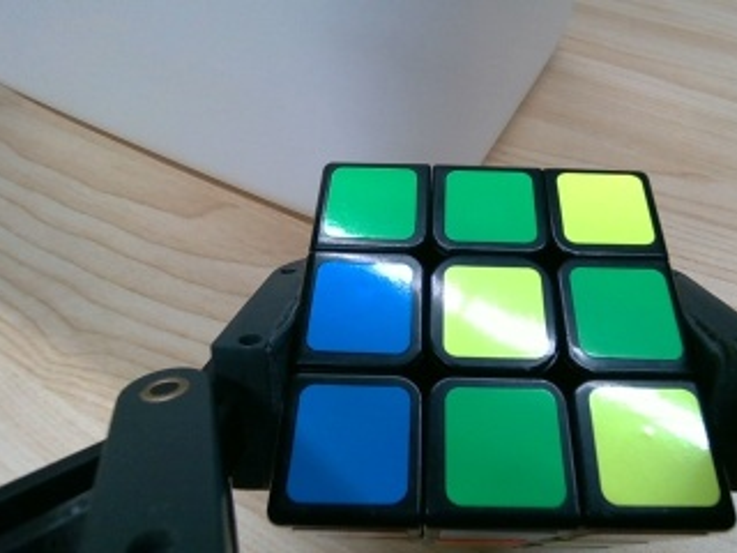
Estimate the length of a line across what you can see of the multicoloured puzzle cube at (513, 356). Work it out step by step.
Actual span ≈ 6.1 cm
Edges: (295, 350), (691, 361)
Span in the image = sqrt((691 - 295)^2 + (361 - 350)^2) = 396 px
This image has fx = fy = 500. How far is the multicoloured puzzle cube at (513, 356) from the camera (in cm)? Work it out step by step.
Distance = focal length * actual span / span in the image = 500 * 6.1 / 396 = 7.7 cm
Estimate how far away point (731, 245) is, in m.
0.183
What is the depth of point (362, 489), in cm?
6.6
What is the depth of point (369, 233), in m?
0.088
